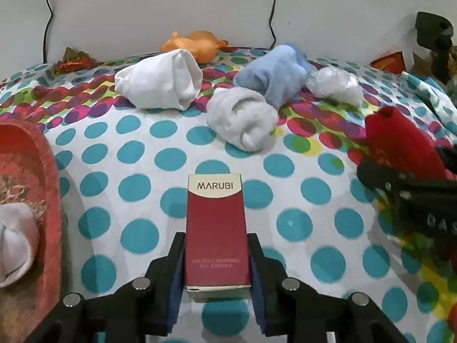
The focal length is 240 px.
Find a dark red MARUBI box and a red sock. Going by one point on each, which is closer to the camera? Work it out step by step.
Dark red MARUBI box: at (215, 218), depth ≈ 10.9 cm
Red sock: at (398, 145), depth ≈ 13.7 cm
Depths: 10.9 < 13.7
Closer to the camera: dark red MARUBI box
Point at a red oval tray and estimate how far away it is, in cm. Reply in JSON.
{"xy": [43, 157], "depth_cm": 12.4}
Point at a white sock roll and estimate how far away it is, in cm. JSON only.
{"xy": [162, 84], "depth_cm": 18.4}
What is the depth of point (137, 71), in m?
0.187
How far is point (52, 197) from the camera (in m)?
0.105
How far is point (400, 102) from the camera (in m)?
0.257
